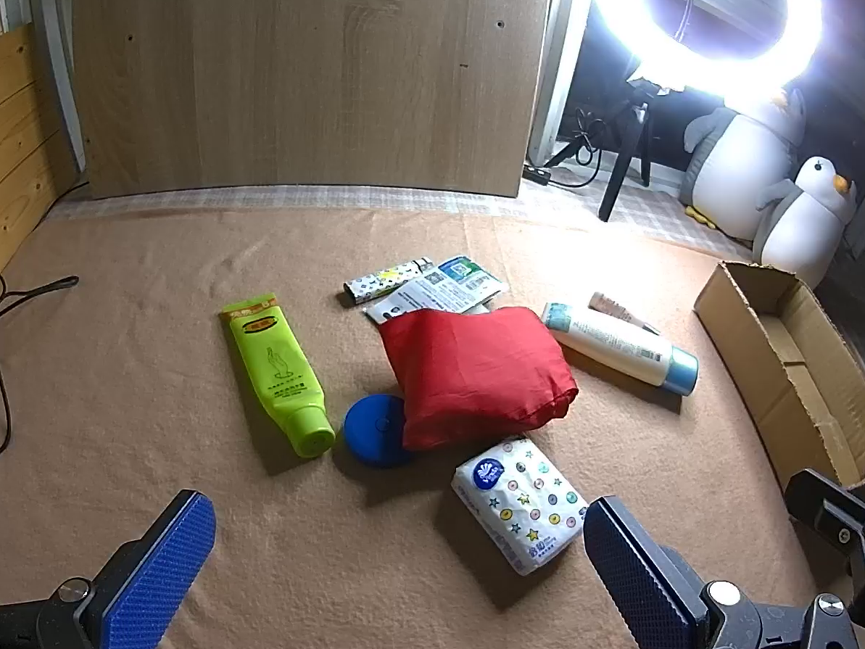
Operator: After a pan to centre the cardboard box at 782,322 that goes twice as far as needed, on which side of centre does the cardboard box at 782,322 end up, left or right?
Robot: Left.
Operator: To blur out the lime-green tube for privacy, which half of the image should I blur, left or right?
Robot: Left.
